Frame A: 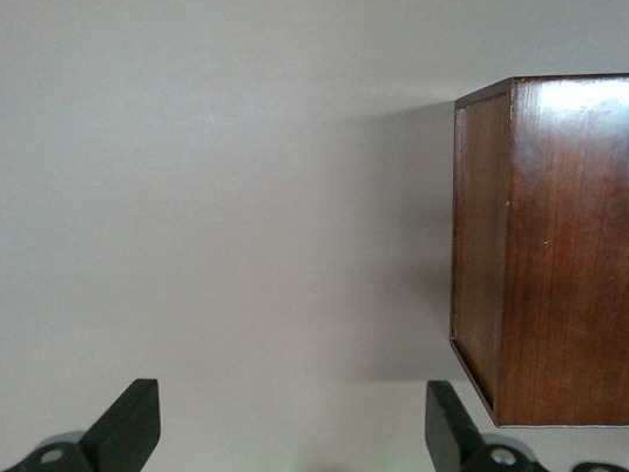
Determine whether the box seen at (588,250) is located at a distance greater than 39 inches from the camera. No
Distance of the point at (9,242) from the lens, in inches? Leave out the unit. 27
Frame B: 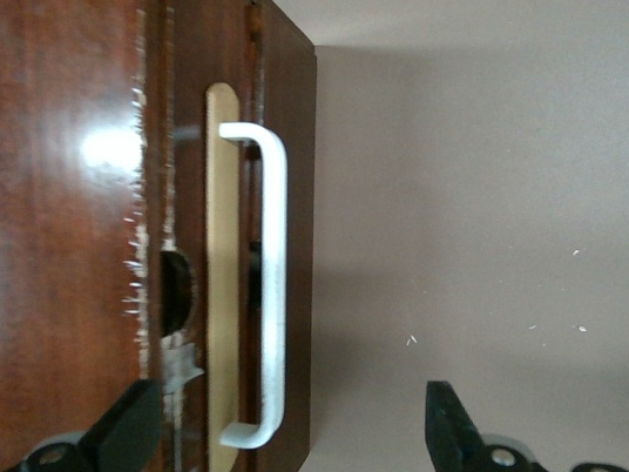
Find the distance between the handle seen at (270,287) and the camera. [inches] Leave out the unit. 9
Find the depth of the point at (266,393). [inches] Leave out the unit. 9
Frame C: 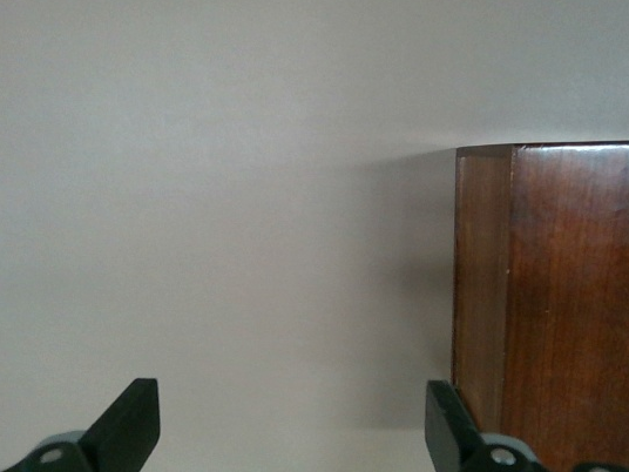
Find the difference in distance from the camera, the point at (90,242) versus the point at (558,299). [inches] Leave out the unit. 10
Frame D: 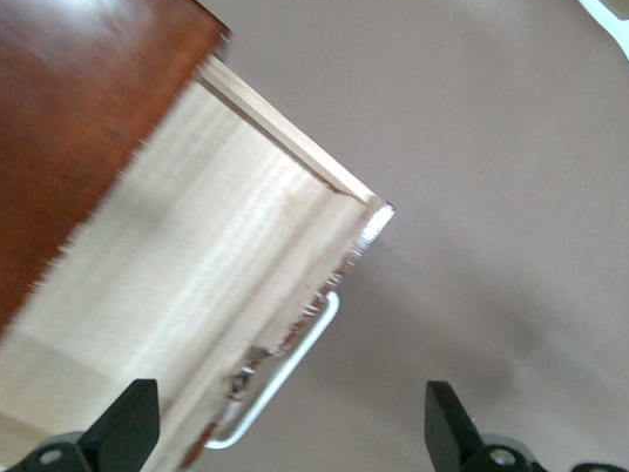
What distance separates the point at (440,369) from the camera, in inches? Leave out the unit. 23
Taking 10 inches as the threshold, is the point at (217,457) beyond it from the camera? Yes
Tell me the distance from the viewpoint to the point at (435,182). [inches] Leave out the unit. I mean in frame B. 14
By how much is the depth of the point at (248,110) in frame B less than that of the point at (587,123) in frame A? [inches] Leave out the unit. 6
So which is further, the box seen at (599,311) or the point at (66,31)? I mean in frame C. point at (66,31)
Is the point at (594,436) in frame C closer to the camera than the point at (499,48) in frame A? Yes
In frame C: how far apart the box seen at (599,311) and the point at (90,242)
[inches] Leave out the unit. 25
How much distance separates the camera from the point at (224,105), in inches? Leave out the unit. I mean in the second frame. 9
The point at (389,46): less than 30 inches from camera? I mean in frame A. Yes
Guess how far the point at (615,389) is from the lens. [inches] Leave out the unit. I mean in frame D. 25
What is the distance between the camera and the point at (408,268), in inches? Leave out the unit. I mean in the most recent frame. 21
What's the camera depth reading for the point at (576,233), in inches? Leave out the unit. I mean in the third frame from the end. 12
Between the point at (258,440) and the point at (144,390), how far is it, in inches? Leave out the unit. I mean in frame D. 18
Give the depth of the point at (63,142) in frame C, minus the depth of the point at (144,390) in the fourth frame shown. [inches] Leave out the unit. 19
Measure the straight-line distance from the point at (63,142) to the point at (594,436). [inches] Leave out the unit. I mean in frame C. 29
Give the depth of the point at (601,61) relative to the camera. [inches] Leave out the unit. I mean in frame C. 22
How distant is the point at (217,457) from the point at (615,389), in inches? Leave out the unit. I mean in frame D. 22
